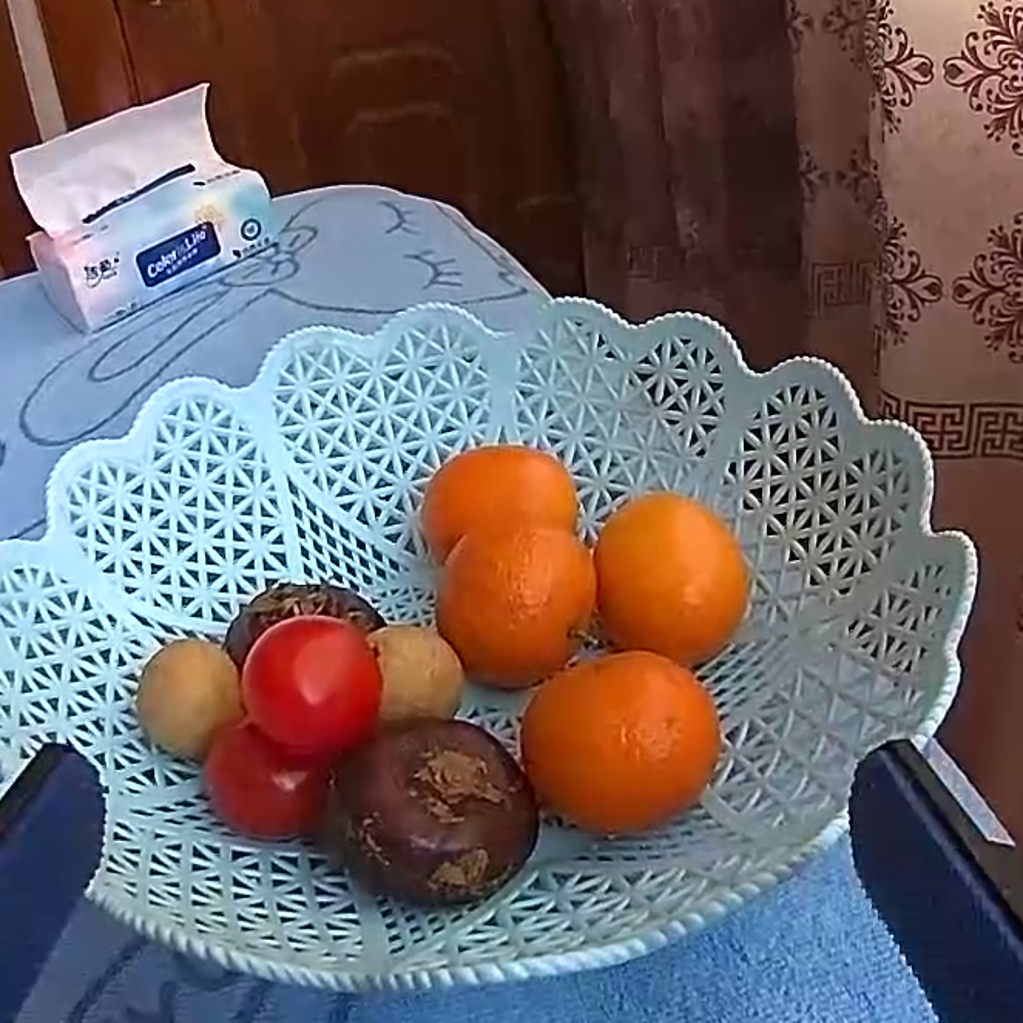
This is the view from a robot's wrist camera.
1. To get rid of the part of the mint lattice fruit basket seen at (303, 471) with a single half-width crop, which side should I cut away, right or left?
left
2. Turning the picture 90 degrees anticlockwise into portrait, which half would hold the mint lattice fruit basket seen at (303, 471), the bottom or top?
bottom
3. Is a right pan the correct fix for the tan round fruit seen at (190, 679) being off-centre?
no
